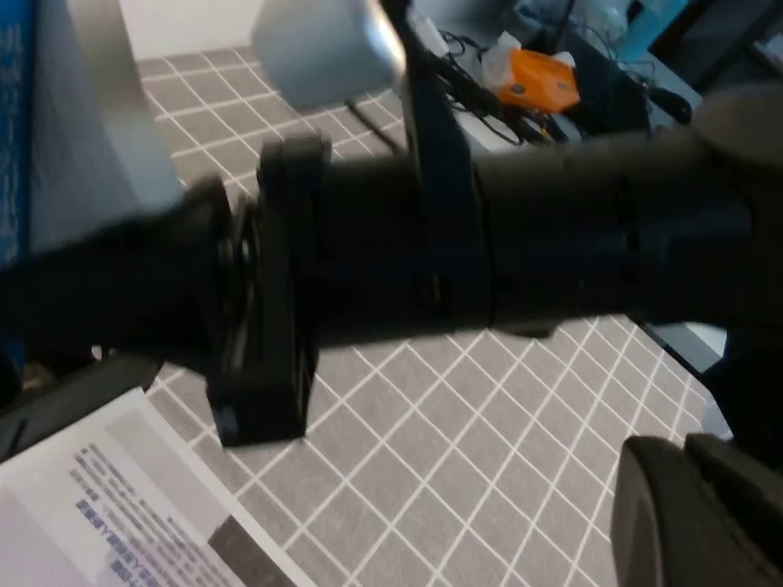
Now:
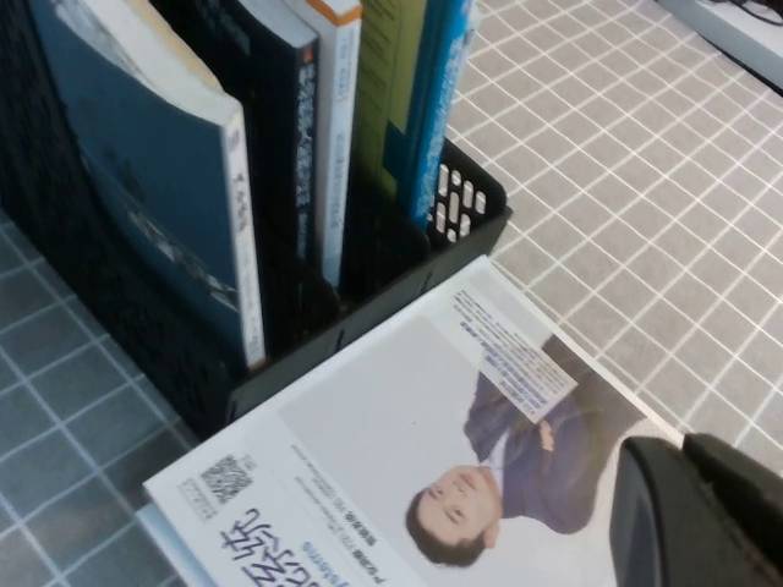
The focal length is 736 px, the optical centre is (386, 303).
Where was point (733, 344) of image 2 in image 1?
[463, 508]
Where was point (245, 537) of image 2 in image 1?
out of view
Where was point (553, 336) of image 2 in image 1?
[229, 519]
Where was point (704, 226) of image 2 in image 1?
[434, 354]
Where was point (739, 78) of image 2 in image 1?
hidden
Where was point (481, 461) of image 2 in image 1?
out of view
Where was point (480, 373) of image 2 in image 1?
out of view
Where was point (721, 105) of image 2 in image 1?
hidden
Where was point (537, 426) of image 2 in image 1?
out of view
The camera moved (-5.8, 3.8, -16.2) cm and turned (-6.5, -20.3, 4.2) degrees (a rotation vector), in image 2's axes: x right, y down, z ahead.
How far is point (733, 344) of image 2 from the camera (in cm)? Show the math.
Same point in image 1: (463, 508)
Lens distortion: small
With the camera's turn undone = (463, 508) rotated by (6.5, 20.3, -4.2) degrees = (757, 420)
Parallax in y = 420 - 344 = 76 px
Pixels from centre = 420 - 303 = 117 px
Depth = (focal length * move down - pixels from centre * move ahead) / parallax = (736 * 3.8 - 117 * (-16.2)) / 76 = (2796.8 - (-1895.4)) / 76 = 4692.2 / 76 = 61.7 cm
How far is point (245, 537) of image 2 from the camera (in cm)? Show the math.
Same point in image 1: out of view, so can't triangulate
Estimated depth: about 39.2 cm
